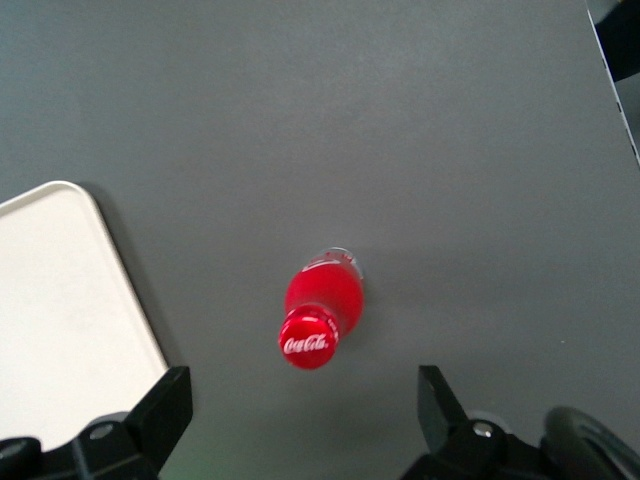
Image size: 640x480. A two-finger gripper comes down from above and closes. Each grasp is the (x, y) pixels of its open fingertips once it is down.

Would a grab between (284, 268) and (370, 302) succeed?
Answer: No

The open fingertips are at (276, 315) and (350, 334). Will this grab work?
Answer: Yes

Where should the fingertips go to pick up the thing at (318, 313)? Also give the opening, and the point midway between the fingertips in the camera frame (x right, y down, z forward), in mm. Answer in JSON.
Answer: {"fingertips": [[270, 308], [356, 339]], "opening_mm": 49, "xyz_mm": [-6, 45, 207]}

